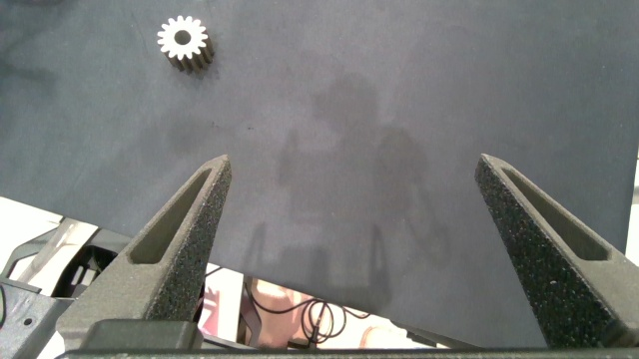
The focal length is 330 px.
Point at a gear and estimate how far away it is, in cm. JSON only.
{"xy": [185, 41], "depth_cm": 28.8}
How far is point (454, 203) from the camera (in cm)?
30.2
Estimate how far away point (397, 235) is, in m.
0.293
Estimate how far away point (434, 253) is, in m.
0.293
